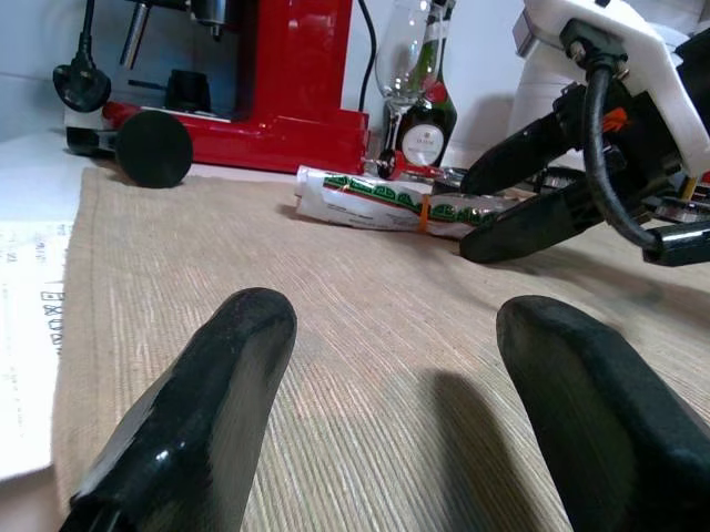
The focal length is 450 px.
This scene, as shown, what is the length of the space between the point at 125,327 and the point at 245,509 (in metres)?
0.068

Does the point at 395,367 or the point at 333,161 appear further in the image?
the point at 333,161

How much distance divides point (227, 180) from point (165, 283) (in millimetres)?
221

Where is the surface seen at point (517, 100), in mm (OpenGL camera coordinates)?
(215, 230, -615)

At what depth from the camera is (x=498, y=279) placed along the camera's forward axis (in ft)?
0.693

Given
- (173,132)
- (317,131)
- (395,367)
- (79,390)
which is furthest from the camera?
(317,131)

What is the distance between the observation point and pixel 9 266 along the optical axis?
5.76 inches

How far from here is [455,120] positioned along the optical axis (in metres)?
0.610

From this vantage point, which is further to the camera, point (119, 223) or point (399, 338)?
point (119, 223)

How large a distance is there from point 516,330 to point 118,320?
10.4cm

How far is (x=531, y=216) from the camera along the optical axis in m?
0.214

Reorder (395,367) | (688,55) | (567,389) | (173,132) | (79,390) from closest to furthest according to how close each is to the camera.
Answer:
(567,389), (79,390), (395,367), (688,55), (173,132)

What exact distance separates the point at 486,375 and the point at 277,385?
0.195ft

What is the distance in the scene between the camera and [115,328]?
0.119 meters

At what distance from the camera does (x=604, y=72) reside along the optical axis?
157 millimetres

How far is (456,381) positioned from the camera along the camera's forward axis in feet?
0.387

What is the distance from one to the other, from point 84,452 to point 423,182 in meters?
0.506

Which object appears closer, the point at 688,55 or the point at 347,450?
the point at 347,450

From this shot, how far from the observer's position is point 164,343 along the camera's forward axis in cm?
11.7

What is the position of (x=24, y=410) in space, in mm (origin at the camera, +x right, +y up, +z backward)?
(-70, -30, -92)

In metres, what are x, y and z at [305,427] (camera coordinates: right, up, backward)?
(-0.012, -0.034, -0.094)

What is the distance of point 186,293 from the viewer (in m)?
0.146
